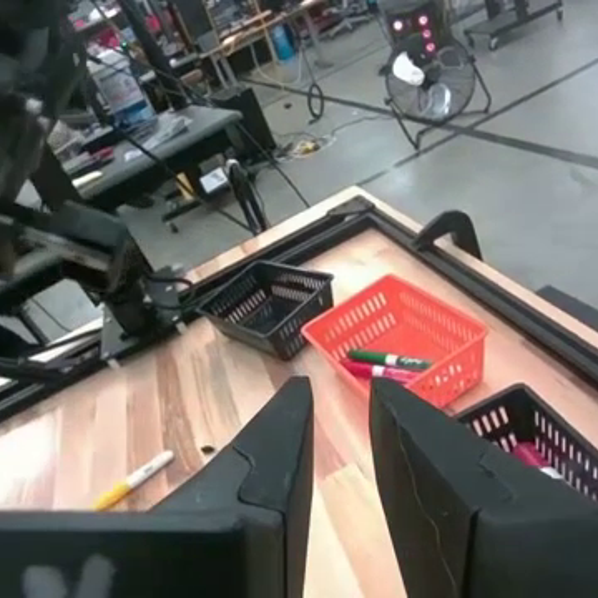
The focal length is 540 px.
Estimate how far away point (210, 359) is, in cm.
66.5
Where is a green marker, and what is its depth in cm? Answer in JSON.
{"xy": [376, 357], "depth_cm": 51.6}
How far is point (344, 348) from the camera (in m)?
0.551
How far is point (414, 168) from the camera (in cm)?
312.2
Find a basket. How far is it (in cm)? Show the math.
Pixel: (391, 321)
Endpoints: (331, 309), (473, 386)
Size in pixels = sqrt((473 - 331)^2 + (386 - 309)^2) = 162 px
Real size: about 15.8 cm
Distance from the camera = focal length * real size / size in pixels = 540 * 15.8 / 162 = 52.7 cm
